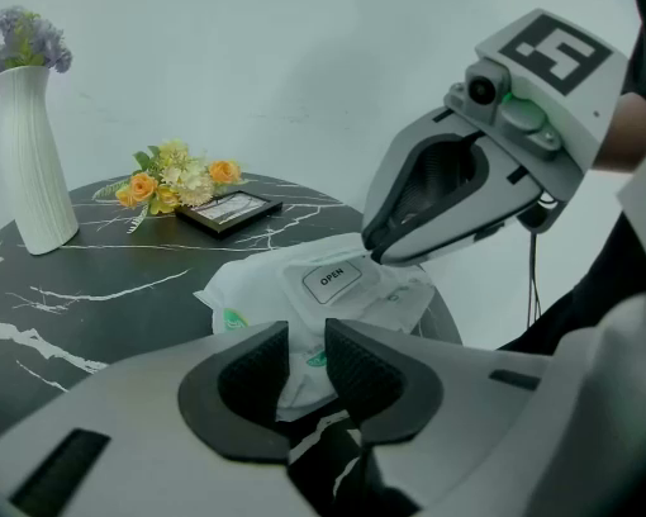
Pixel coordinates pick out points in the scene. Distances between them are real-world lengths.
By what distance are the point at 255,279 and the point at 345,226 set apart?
0.247 meters

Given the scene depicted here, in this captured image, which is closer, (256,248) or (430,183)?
(430,183)

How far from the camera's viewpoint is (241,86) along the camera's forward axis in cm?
40.4

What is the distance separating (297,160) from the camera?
18.70 inches

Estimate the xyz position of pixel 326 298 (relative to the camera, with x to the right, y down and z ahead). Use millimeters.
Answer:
(2, 28, 134)

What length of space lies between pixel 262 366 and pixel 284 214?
0.283m

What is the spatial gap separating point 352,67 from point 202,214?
0.461 metres

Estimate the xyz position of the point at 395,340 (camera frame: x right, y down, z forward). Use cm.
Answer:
(3.4, 3.8, 8.4)

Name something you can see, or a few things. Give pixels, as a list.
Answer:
- white vase [37, 167]

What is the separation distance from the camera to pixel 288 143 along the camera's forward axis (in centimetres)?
45.9

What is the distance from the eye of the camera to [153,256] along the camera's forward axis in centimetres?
17.5

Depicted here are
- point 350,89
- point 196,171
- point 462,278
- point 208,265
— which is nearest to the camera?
point 208,265

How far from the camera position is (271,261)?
0.463ft

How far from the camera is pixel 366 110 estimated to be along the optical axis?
14.17 inches

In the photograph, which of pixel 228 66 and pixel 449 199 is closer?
pixel 449 199

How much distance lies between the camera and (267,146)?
0.480m

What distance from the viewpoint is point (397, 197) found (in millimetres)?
111

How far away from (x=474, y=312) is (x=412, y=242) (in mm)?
570
